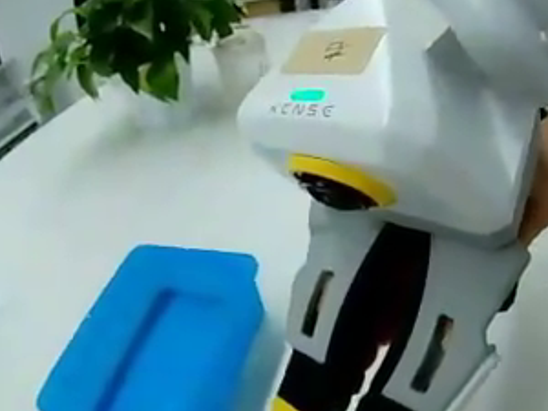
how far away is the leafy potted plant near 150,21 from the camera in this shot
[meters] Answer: 0.485 meters
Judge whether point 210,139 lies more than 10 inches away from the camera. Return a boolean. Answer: true
